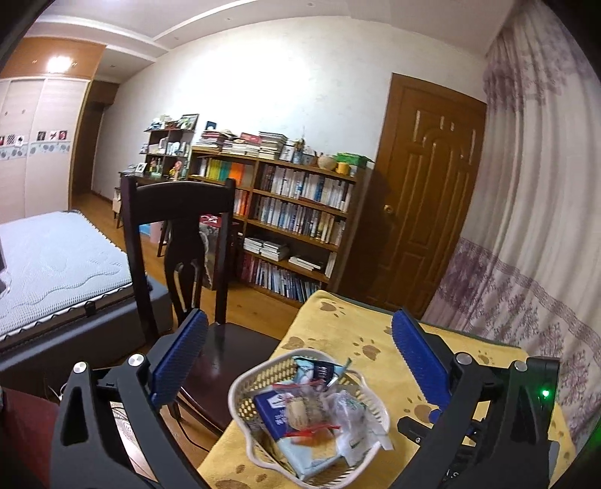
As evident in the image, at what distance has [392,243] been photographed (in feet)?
5.677

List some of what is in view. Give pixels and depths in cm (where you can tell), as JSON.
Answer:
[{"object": "dark chair", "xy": [180, 241], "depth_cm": 59.5}, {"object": "clear-wrapped round cookie", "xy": [299, 410]}, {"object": "white basket", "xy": [240, 389], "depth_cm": 20.3}, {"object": "blue packet", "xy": [276, 412], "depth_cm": 19.4}]

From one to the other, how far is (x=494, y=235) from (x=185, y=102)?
3.377 m

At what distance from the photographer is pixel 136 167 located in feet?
8.168

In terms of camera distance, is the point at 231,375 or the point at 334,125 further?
the point at 334,125

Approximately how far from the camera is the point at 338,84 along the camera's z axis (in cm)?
160.9

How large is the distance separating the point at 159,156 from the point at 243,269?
1.842 meters

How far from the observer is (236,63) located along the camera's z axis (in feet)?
6.238

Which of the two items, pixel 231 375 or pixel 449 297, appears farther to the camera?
pixel 449 297

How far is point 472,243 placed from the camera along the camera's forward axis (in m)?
1.205

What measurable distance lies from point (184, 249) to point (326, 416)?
0.583 metres

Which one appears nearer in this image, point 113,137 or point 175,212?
point 175,212

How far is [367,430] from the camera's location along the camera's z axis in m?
0.180

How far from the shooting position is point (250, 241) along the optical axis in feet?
6.292

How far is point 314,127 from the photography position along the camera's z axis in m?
1.769

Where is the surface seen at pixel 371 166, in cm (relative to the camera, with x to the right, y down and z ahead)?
(56.9, -62.1, 167.3)

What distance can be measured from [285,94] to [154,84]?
255.0 cm

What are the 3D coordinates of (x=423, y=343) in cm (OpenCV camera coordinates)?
(5.0, 3.9, 7.7)
